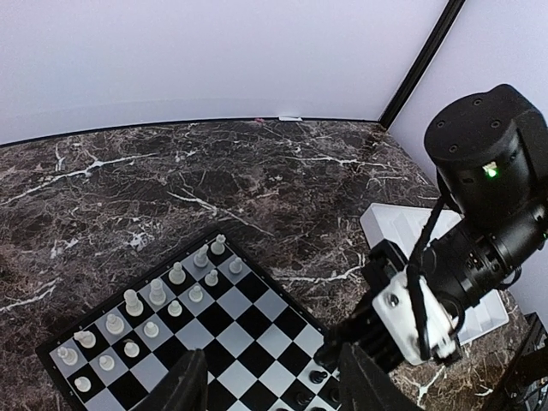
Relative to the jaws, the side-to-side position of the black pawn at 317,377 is 53 mm right.
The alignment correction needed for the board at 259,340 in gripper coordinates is 11 mm left and 175 mm down.
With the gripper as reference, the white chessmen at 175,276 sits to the left.
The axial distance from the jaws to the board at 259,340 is 158 mm.
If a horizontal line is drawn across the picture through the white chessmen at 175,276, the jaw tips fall below it.
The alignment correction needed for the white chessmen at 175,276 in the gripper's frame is 106 mm left and 113 mm down.
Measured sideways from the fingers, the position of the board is 11 mm left.
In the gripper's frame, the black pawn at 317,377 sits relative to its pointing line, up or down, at 201 mm down.
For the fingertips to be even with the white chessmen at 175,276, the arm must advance 194 mm.
